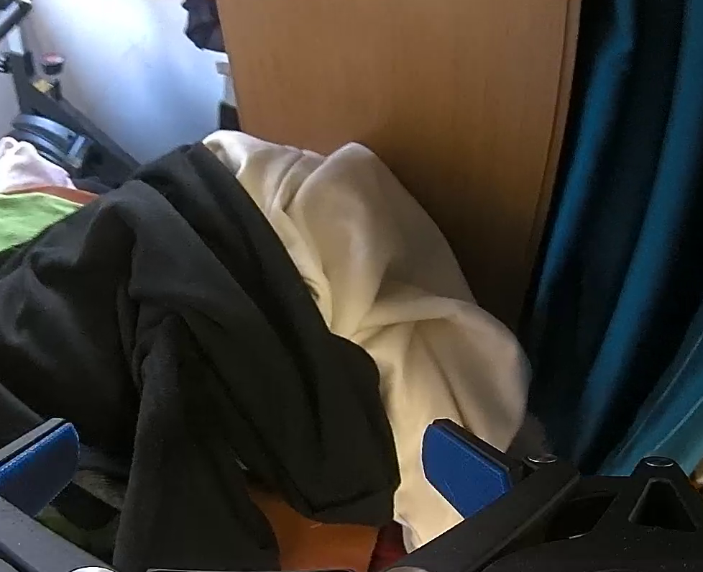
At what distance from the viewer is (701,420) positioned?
1.089ft

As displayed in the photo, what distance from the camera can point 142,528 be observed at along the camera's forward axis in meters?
0.26

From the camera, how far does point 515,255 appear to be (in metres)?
0.51

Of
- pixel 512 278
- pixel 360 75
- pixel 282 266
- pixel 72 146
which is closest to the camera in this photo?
pixel 282 266

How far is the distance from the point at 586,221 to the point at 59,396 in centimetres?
43.6

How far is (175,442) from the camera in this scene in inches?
10.79

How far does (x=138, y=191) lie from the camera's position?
346 mm

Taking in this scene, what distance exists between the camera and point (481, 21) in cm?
36.8

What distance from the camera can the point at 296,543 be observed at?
0.35 meters

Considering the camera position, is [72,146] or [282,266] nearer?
[282,266]

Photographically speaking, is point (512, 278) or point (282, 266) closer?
point (282, 266)

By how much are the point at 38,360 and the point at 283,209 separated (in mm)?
187

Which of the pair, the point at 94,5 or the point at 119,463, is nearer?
the point at 119,463

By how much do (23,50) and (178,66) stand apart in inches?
15.66

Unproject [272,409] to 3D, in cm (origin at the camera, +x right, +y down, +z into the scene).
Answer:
(-4.5, 7.2, 30.7)

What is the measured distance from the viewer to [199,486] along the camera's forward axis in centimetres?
28.0

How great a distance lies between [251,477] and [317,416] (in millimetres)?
74

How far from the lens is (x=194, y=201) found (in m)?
0.34

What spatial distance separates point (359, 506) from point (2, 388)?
0.23 metres

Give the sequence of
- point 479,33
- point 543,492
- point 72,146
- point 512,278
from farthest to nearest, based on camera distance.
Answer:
point 72,146 → point 512,278 → point 479,33 → point 543,492

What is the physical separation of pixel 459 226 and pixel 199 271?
11.40 inches

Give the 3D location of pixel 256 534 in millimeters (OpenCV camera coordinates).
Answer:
(-55, 157, 311)

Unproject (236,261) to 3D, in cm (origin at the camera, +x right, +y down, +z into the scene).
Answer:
(-7.0, -1.5, 32.2)
